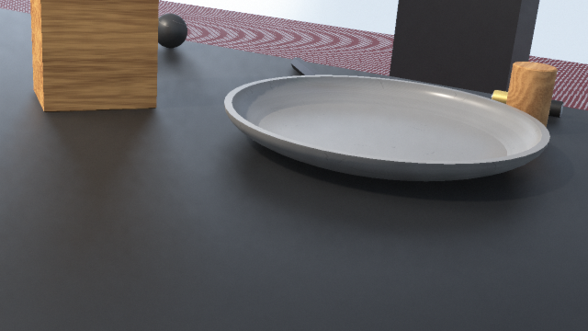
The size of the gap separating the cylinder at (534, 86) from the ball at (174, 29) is 26.5 centimeters.
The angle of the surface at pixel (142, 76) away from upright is 0 deg.
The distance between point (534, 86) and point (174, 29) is 28.5 centimeters.
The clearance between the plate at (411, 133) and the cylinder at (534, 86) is 0.9 centimeters.
